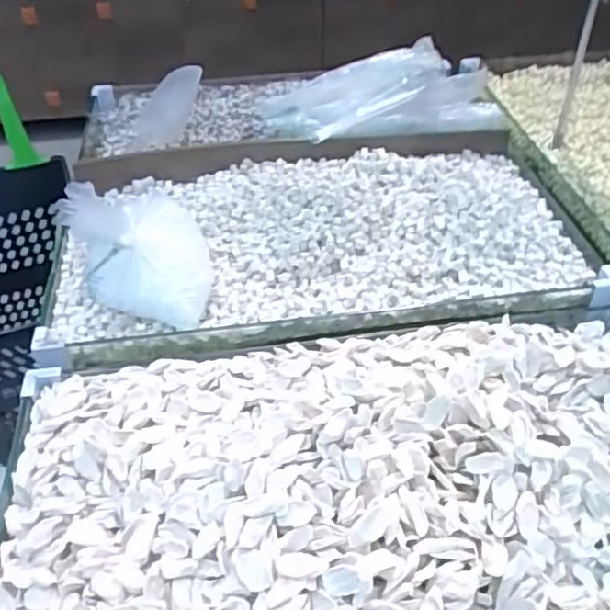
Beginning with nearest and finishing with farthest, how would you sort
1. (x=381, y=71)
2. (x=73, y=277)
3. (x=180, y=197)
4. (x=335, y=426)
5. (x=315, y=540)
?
(x=315, y=540) → (x=335, y=426) → (x=73, y=277) → (x=180, y=197) → (x=381, y=71)

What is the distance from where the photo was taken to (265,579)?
19.91 inches

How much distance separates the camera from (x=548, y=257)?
35.53 inches

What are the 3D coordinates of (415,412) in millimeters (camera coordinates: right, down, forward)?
(108, 105, 612)

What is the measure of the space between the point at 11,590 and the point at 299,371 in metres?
0.337

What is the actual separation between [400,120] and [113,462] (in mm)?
744

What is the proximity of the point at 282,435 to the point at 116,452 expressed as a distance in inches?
6.57

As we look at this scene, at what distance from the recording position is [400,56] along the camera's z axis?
1098mm

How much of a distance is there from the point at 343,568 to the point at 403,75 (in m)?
0.865

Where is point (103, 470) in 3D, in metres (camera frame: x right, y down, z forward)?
(-0.194, 0.159, 0.604)

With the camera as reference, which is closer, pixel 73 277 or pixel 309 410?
pixel 309 410

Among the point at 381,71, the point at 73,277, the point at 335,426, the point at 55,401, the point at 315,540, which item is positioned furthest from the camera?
the point at 381,71

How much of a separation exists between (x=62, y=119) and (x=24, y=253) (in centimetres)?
132.1

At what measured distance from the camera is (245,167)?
1.035m

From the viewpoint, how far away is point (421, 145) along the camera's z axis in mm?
1091

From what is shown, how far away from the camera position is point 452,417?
608 mm

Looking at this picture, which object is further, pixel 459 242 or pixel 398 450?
pixel 459 242

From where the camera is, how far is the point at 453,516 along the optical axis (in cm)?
55.4

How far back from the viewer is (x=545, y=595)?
50.9 centimetres

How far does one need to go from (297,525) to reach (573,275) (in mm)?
570

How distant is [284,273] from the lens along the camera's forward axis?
886mm

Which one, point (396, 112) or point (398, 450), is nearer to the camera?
point (398, 450)

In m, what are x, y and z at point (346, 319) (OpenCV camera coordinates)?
(0.054, 0.018, 0.810)
